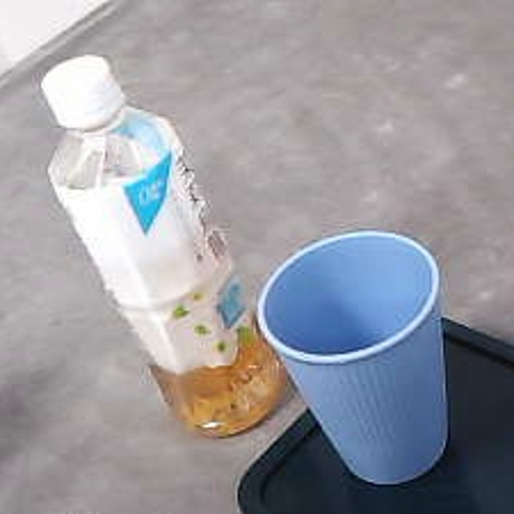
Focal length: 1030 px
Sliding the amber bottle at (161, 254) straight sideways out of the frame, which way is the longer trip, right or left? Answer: right
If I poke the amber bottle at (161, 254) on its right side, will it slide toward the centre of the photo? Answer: no
